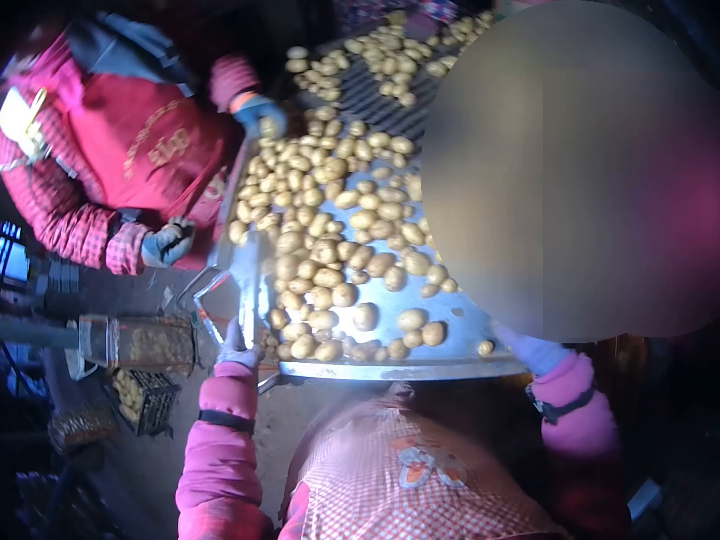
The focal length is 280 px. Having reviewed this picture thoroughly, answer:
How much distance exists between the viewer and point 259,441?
114.9 cm

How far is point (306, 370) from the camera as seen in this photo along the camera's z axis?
0.453m

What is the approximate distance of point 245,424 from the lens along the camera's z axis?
0.322 meters

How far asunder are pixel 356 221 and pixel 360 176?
0.358ft

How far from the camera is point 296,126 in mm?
595

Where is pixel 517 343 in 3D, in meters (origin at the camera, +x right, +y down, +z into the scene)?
(0.205, 0.093, 0.309)

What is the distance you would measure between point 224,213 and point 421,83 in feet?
1.870

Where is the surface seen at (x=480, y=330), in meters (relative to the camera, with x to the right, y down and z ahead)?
(0.218, 0.108, 0.462)

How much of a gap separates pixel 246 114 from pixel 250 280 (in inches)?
13.22

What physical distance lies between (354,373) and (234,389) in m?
0.197

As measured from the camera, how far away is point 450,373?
0.407 metres

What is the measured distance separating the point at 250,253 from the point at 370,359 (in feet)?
0.954

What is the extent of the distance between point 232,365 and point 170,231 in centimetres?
25.6

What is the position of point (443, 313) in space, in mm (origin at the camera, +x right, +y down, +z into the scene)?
(151, 79, 481)

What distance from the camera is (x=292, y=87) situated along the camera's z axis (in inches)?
24.37

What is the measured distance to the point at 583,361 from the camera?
0.248 meters

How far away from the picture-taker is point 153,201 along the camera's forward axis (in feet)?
1.462

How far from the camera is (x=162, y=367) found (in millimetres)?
1170
